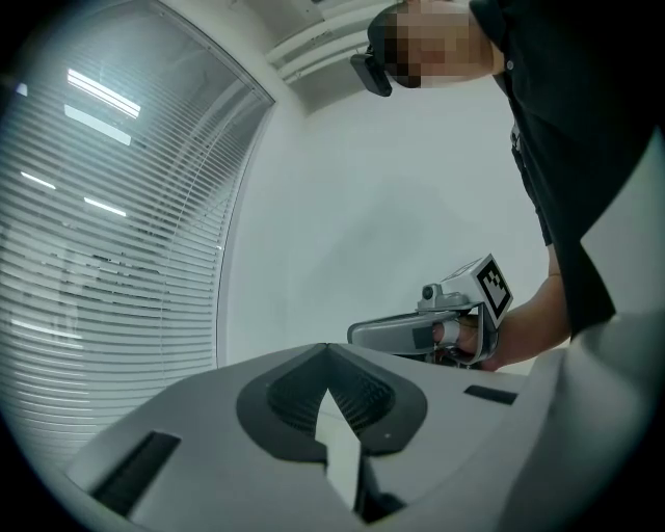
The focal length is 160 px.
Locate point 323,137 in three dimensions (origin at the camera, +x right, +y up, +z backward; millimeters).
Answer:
(-57, 782, -803)

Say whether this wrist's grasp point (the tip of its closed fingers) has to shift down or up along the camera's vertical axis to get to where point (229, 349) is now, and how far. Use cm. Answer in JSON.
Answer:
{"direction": "down", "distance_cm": 23.7}

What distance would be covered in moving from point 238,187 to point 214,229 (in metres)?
0.20

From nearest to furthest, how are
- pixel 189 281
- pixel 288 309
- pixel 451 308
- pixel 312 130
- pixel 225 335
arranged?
pixel 451 308 < pixel 189 281 < pixel 225 335 < pixel 288 309 < pixel 312 130

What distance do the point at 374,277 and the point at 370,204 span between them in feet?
0.98

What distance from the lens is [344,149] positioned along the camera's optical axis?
0.71m

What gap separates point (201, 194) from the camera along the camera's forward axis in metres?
0.40

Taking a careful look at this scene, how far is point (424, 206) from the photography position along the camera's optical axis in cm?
50.6

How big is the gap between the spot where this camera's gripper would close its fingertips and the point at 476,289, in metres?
0.14

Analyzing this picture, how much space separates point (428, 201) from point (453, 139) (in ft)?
1.17

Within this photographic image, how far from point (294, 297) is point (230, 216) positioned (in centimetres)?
43.1

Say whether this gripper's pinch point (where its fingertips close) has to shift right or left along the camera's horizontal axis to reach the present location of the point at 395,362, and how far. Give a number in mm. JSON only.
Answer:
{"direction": "right", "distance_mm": 25}

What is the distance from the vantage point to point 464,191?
1.444ft

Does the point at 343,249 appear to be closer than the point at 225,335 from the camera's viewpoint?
No

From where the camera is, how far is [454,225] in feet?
1.48

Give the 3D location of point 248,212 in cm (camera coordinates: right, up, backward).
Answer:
(-33.5, 21.1, -56.5)

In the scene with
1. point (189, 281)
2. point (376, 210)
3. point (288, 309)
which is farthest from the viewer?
point (288, 309)

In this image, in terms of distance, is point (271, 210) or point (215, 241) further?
point (271, 210)

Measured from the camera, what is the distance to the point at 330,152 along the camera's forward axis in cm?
74.9

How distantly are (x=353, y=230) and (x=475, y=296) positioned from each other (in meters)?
0.53

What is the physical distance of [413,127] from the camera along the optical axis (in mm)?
560

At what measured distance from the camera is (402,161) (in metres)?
0.56

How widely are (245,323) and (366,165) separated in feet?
2.73

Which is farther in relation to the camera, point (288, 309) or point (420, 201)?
point (288, 309)

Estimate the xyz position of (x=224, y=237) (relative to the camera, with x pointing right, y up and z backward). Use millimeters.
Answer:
(-374, 97, -478)

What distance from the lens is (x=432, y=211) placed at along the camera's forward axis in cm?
49.1

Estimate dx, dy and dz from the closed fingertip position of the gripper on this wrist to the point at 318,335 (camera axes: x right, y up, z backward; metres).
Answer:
(-0.069, -0.243, -0.520)
